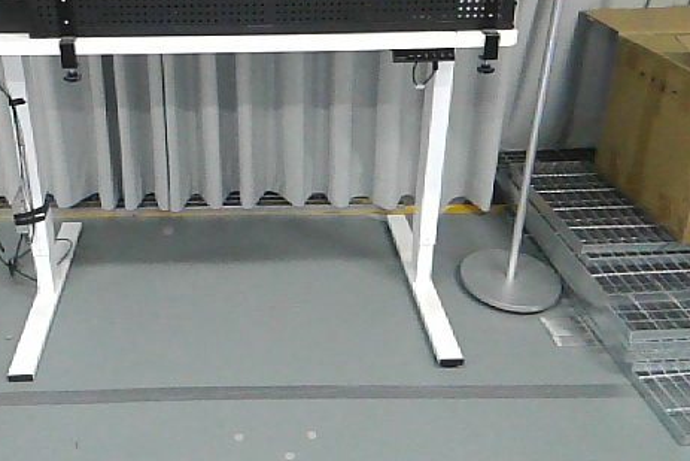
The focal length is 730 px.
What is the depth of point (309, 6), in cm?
148.0
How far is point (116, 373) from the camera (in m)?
1.832
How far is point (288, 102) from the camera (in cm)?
230.8
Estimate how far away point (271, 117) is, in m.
2.350
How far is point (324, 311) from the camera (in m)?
2.016
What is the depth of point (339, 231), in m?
2.406
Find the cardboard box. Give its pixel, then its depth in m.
(656, 93), 1.982 m
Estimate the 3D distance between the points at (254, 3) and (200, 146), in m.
0.989
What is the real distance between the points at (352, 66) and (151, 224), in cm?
82.9
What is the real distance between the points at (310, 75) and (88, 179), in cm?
80.8
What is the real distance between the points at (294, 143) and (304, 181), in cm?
15.3
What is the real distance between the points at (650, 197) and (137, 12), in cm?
149.9
